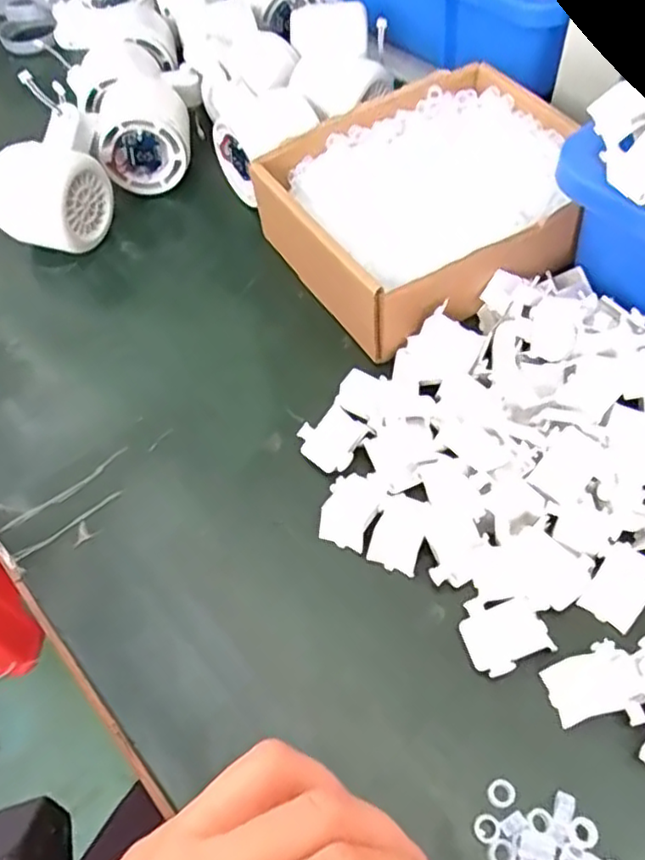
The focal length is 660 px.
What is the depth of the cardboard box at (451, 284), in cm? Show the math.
Edges: (292, 270), (576, 121)
Actual size ≈ 18.5 cm
Apparent size = √((576 - 292)² + (270 - 121)²) = 321 px
Distance = focal length · actual size / apparent size = 660 · 18.5 / 321 = 38.0 cm
